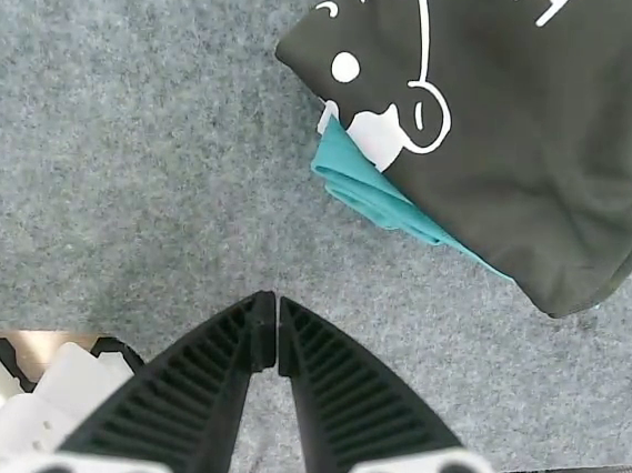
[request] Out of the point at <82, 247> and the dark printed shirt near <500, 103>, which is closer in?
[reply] dark printed shirt near <500, 103>
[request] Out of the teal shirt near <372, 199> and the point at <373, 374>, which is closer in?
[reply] point at <373, 374>
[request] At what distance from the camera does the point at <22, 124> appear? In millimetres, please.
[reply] 214
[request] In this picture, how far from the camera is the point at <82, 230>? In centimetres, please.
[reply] 23.1
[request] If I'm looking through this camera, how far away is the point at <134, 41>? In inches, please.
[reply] 8.4
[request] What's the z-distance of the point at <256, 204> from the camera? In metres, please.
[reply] 0.242
